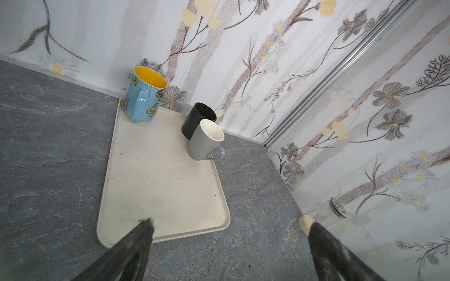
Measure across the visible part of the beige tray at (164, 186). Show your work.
Actual size ~ 27.4 cm
Edge pixels: (106, 171), (222, 191)
Size in pixels = sqrt((222 - 106)**2 + (191 - 171)**2) = 118 px
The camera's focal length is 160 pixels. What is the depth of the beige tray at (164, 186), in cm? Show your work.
Depth = focal length * actual size / size in pixels = 160 * 27.4 / 118 = 37.2 cm
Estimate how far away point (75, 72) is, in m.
0.417
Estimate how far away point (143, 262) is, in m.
0.085
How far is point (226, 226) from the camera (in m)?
0.374
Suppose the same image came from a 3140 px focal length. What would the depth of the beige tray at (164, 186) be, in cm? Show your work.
Depth = focal length * actual size / size in pixels = 3140 * 27.4 / 118 = 729.1 cm
